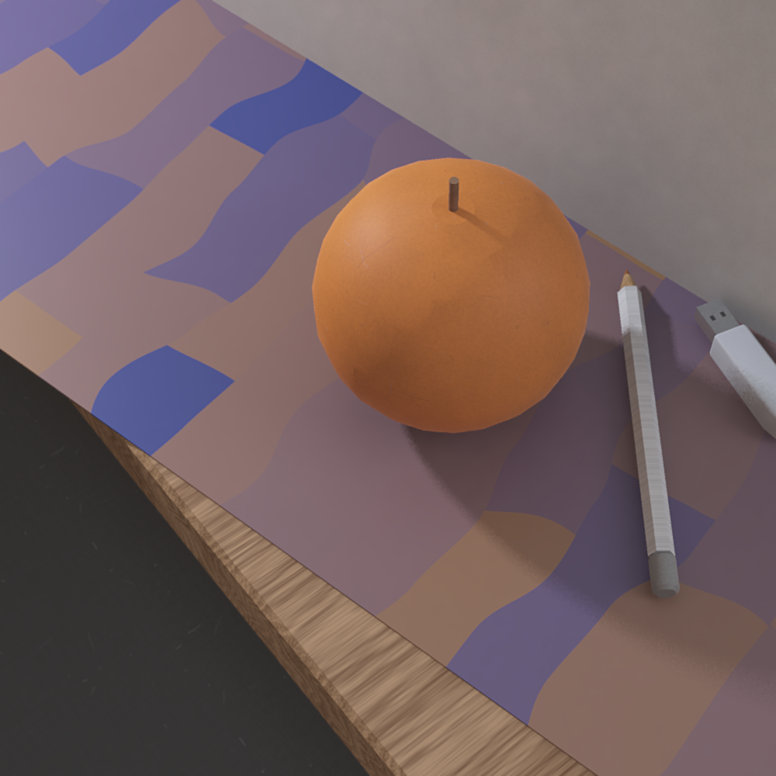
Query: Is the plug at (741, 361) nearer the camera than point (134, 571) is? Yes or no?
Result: yes
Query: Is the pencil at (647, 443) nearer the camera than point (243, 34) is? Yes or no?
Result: yes
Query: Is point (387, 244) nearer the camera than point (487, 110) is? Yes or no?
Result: yes
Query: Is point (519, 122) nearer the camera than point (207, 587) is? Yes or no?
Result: yes
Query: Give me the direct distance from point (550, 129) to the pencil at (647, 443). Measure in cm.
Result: about 10.4 centimeters
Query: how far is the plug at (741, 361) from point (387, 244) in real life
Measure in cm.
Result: about 11.5 centimeters
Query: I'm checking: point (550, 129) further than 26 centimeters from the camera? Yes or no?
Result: yes
